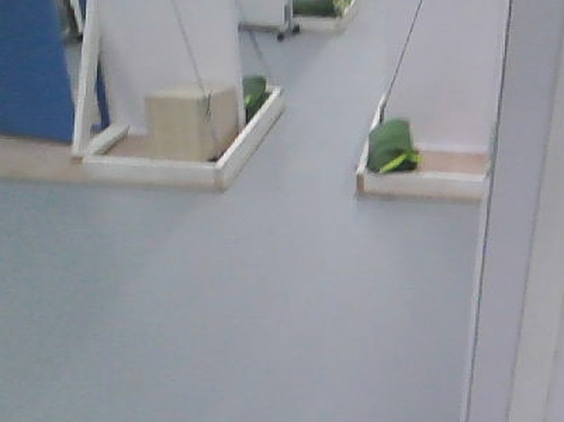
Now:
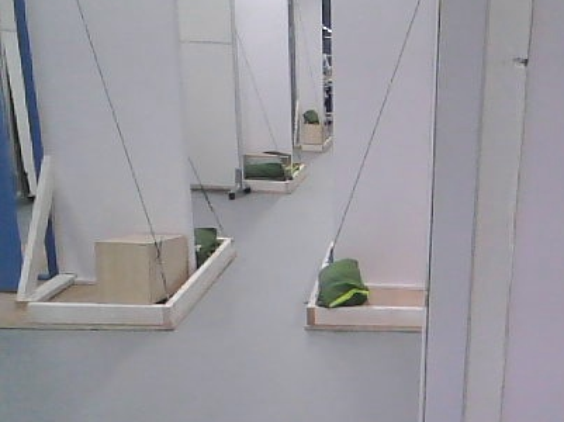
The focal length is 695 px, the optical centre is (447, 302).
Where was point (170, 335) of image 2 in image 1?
[222, 197]
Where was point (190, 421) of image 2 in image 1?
[243, 289]
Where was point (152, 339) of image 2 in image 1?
[204, 199]
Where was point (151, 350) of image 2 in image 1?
[203, 212]
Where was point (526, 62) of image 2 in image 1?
out of view
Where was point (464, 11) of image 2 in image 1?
out of view
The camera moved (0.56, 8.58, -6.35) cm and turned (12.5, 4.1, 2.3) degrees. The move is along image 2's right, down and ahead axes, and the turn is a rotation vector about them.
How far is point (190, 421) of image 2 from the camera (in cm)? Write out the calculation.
Same point in image 1: (243, 289)
Lens distortion: small
Corrected for the turn = (243, 289) rotated by (-12.5, -4.1, -2.3) degrees = (185, 454)
Parallax in y = 454 - 421 = 33 px
Pixels from centre = 454 - 302 = 152 px
Depth = (focal length * move down - pixels from centre * move ahead) / parallax = (695 * 8.58 - 152 * (-6.35)) / 33 = (5963.1 - (-965.2)) / 33 = 6928.3 / 33 = 209.9 cm
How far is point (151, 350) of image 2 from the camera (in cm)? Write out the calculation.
Same point in image 1: (203, 212)
Lens distortion: small
Corrected for the turn = (203, 212) rotated by (-12.5, -4.1, -2.3) degrees = (146, 375)
Parallax in y = 375 - 350 = 25 px
Pixels from centre = 375 - 302 = 73 px
Depth = (focal length * move down - pixels from centre * move ahead) / parallax = (695 * 8.58 - 73 * (-6.35)) / 25 = (5963.1 - (-463.55)) / 25 = 6426.65 / 25 = 257.1 cm
